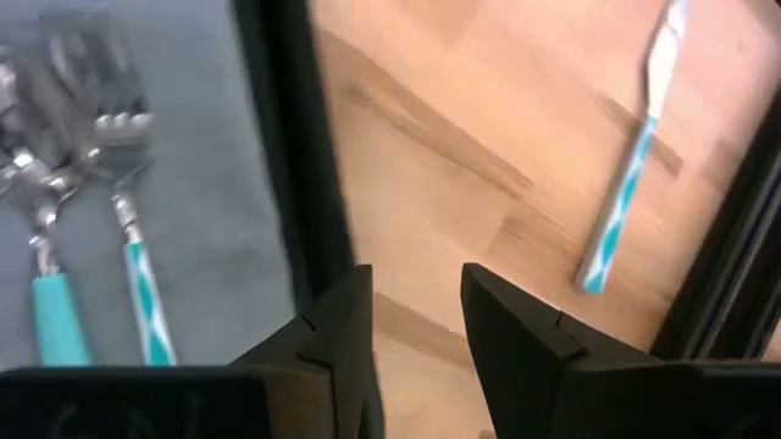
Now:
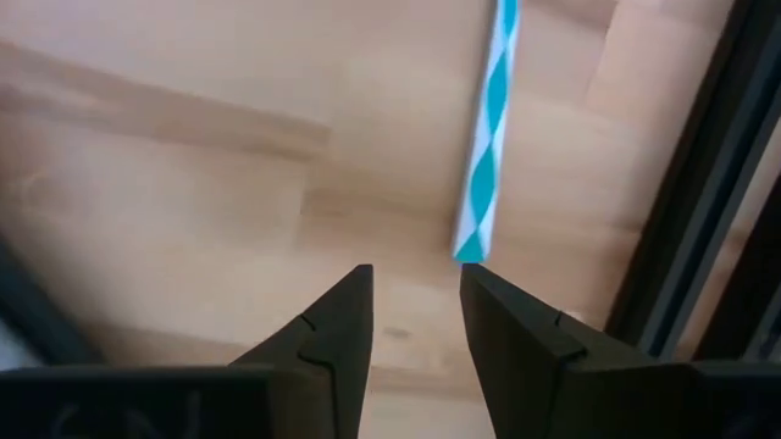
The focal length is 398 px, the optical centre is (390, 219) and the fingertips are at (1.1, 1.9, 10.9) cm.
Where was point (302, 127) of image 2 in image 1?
[519, 175]
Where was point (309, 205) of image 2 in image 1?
[505, 227]
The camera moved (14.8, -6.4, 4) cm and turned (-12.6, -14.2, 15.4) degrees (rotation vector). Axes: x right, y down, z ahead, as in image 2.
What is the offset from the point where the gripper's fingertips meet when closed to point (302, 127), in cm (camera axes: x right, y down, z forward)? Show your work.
Match in image 1: (519, 175)
Lens distortion: small
Without the rotation = (519, 175) rotated by (12.6, 14.2, -15.4) degrees = (619, 17)
Disparity in x = 619 - 302 = 317 px
Pixels from centre = 619 - 390 = 229 px
Depth = (focal length · move right - pixels from centre · move ahead) / disparity = (398 · 14.8 - 229 · 4) / 317 = (5890.4 - 916) / 317 = 4974.4 / 317 = 15.7 cm
Right of the camera = (x - centre x) · depth / focal length = (302 - 390) · 15.7 / 398 = -3.5 cm
Down from the camera = (y - centre y) · depth / focal length = (127 - 219) · 15.7 / 398 = -3.6 cm
Offset = (right, down, depth) - fingertips = (-3.5, -3.6, 15.7) - (1.1, 1.9, 10.9) = (-4.6, -5.5, 4.8) cm
Would the fingertips close on that exact spot? no
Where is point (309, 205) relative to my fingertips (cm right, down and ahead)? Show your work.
Match in image 1: (505, 227)
Lens distortion: small
Without the rotation = (505, 227) rotated by (12.6, 14.2, -15.4) degrees = (612, 84)
Disparity in x = 612 - 309 = 303 px
Pixels from centre = 612 - 390 = 222 px
Depth = (focal length · move right - pixels from centre · move ahead) / disparity = (398 · 14.8 - 222 · 4) / 303 = (5890.4 - 888) / 303 = 5002.4 / 303 = 16.5 cm
Right of the camera = (x - centre x) · depth / focal length = (309 - 390) · 16.5 / 398 = -3.4 cm
Down from the camera = (y - centre y) · depth / focal length = (205 - 219) · 16.5 / 398 = -0.6 cm
Offset = (right, down, depth) - fingertips = (-3.4, -0.6, 16.5) - (1.1, 1.9, 10.9) = (-4.5, -2.5, 5.6) cm
Would the fingertips close on that exact spot? no
